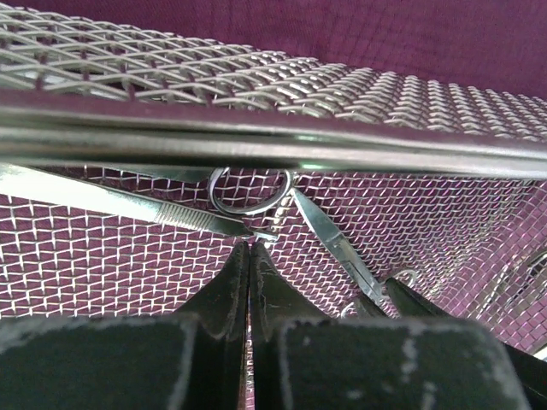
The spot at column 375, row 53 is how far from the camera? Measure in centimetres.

12.2

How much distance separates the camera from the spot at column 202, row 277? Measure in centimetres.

15.8

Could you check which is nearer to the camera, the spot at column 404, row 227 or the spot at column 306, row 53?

spot at column 306, row 53

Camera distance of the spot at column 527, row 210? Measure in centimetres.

23.0

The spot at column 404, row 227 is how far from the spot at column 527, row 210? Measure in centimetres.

9.4

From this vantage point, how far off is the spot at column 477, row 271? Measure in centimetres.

26.5

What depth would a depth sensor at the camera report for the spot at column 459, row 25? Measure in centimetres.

12.7

